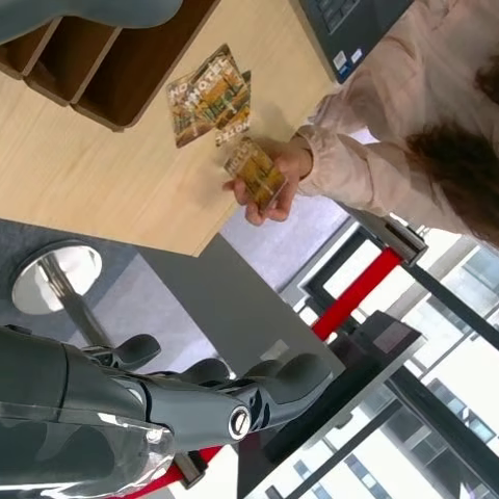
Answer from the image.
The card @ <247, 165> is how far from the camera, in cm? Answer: 60.2 cm
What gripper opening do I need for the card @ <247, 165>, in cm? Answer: 4.7 cm
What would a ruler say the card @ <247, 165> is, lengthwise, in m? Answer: 0.083 m
